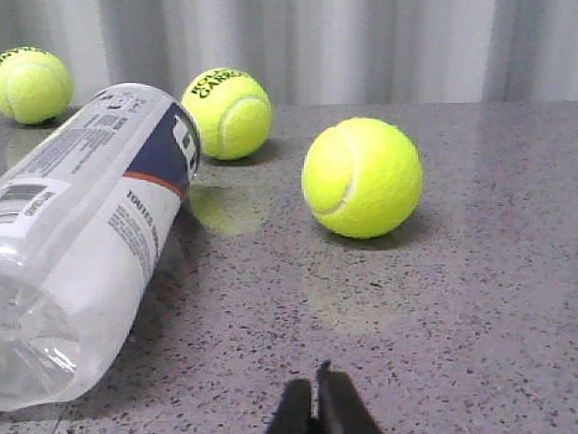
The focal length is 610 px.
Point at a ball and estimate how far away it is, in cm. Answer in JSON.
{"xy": [361, 177], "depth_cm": 30.4}
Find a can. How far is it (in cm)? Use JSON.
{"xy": [57, 238], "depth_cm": 20.9}
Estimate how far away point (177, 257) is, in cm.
33.1
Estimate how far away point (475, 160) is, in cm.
46.4
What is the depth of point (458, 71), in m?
0.626
